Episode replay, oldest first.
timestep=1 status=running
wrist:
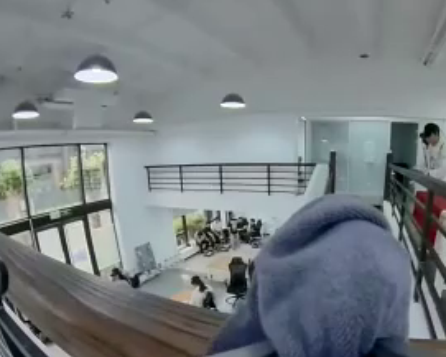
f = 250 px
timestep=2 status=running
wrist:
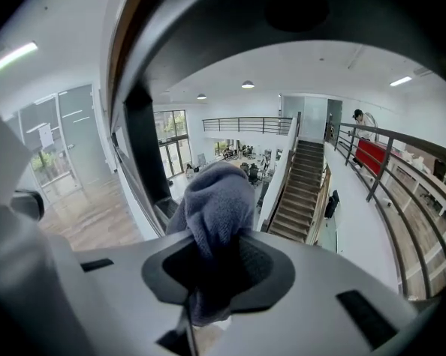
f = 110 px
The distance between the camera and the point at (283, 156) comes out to 9.8 feet.
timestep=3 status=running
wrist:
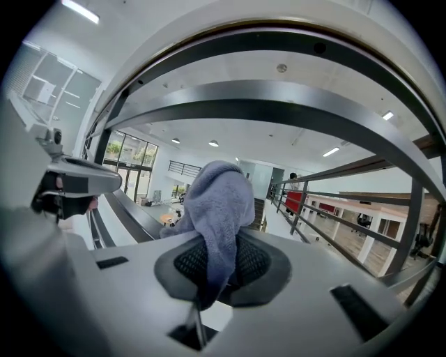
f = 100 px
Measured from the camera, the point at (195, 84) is 10.0 feet away.
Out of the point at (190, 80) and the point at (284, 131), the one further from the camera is the point at (284, 131).
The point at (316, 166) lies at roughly 16.0 feet from the camera.
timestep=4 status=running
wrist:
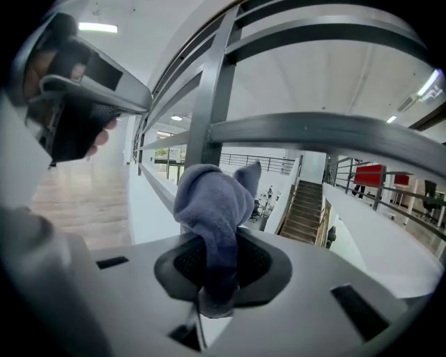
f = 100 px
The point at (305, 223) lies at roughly 10.2 feet from the camera.
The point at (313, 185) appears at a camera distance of 13.9 feet.
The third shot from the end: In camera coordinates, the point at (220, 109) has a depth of 22.7 feet.
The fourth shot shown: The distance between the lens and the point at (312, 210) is 11.1 feet.
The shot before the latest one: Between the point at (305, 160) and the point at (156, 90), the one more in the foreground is the point at (156, 90).
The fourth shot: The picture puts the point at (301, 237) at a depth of 9.2 feet.
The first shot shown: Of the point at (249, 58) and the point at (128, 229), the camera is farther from the point at (128, 229).
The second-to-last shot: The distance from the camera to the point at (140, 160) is 20.9 feet.
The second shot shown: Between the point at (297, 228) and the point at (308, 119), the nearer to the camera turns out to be the point at (297, 228).
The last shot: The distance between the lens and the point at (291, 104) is 13.4 feet.
